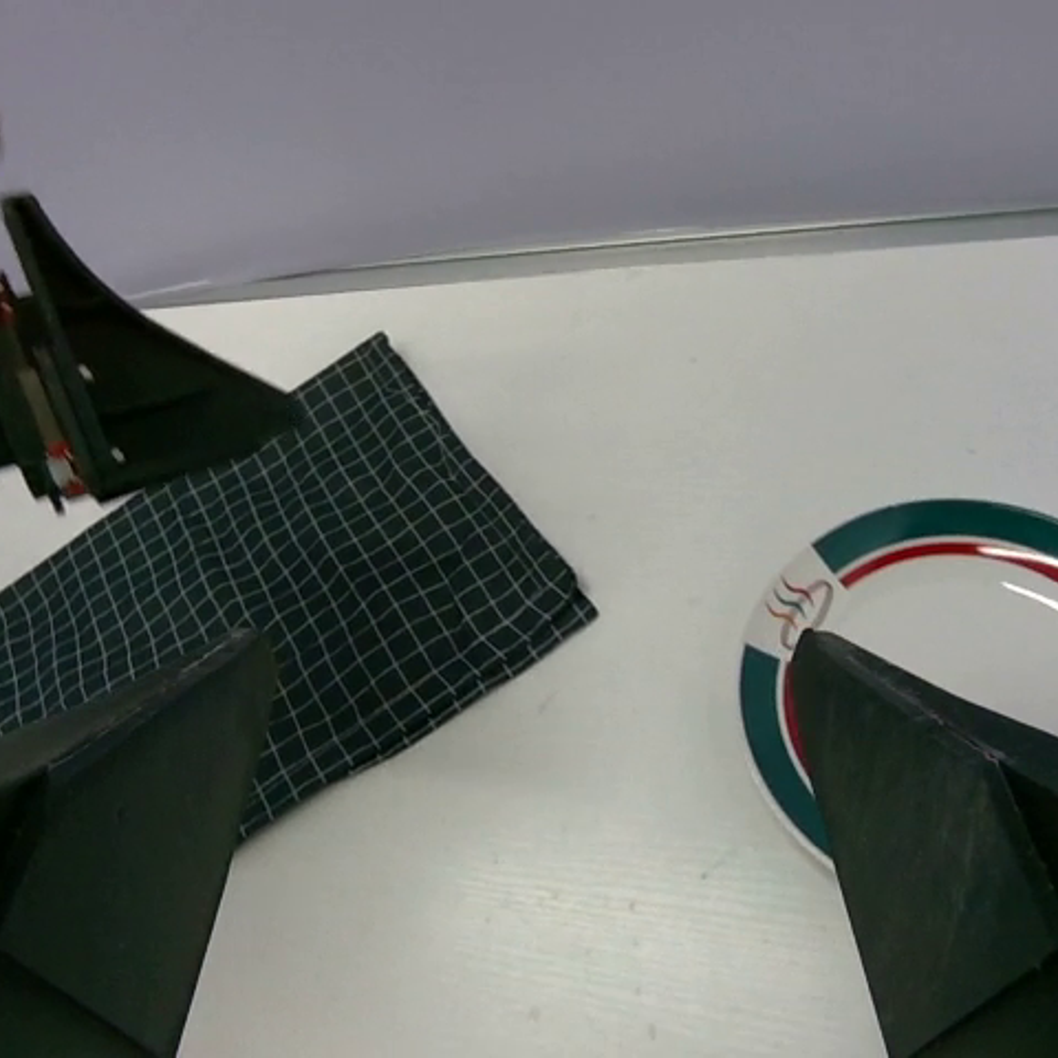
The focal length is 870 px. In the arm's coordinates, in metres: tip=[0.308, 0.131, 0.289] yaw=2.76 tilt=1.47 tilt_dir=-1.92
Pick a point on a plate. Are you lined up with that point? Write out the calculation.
Plate: pixel (990, 600)
Going straight down, the gripper lands at: (740, 938)
Offset right in the picture ≈ 0.138 m
Offset up in the picture ≈ 0.144 m
Picture right, in the arm's axes = (cos(yaw), sin(yaw)) = (cos(2.76), sin(2.76)) = (-0.928, 0.372)
Picture up, in the arm's axes = (-sin(yaw), cos(yaw)) = (-0.372, -0.928)
Move = offset right × picture right + offset up × picture up = 0.138 × (-0.928, 0.372) + 0.144 × (-0.372, -0.928) = (-0.182, -0.082) m
New position = tip + move = (0.308, 0.131) + (-0.182, -0.082) = (0.126, 0.049) m
Distance to move = √((-0.182)² + (-0.082)²) = 0.200 m
Lined up (within 0.02 m)? 0.200 ≥ 0.02, so no
